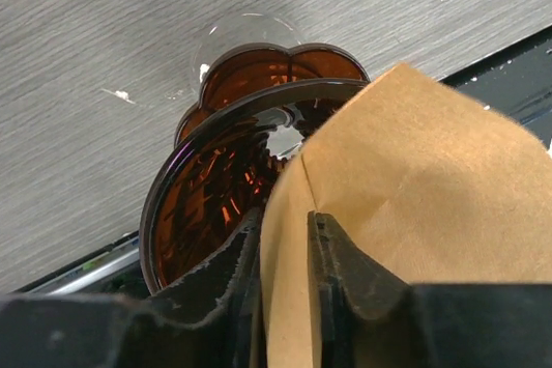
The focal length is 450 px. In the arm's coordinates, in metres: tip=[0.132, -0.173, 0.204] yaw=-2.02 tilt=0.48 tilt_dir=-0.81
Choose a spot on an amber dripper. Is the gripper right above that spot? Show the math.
Amber dripper: pixel (214, 186)
Spot straight below the gripper: (291, 216)
Error right in the picture ~ -0.025 m
Error up in the picture ~ 0.006 m
Picture right, in the arm's axes = (cos(yaw), sin(yaw)) = (cos(-2.02), sin(-2.02)) = (-0.434, -0.901)
Picture up, in the arm's axes = (-sin(yaw), cos(yaw)) = (0.901, -0.434)
Move = error right * picture right + error up * picture up = -0.025 * (-0.434, -0.901) + 0.006 * (0.901, -0.434) = (0.016, 0.020) m
New position = tip + move = (0.132, -0.173) + (0.016, 0.020) = (0.148, -0.153) m
Distance to move = sqrt(0.016**2 + 0.020**2) = 0.026 m
Lined up (within 0.02 m)? 0.026 >= 0.02, so no
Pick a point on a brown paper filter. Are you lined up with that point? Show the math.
Brown paper filter: pixel (434, 177)
Spot straight below the gripper: (291, 216)
Error right in the picture ~ 0.043 m
Error up in the picture ~ 0.016 m
Picture right, in the arm's axes = (cos(yaw), sin(yaw)) = (cos(-2.02), sin(-2.02)) = (-0.434, -0.901)
Picture up, in the arm's axes = (-sin(yaw), cos(yaw)) = (0.901, -0.434)
Move = error right * picture right + error up * picture up = 0.043 * (-0.434, -0.901) + 0.016 * (0.901, -0.434) = (-0.004, -0.046) m
New position = tip + move = (0.132, -0.173) + (-0.004, -0.046) = (0.128, -0.219) m
Distance to move = sqrt((-0.004)**2 + (-0.046)**2) = 0.046 m
Lined up (within 0.02 m)? 0.046 >= 0.02, so no
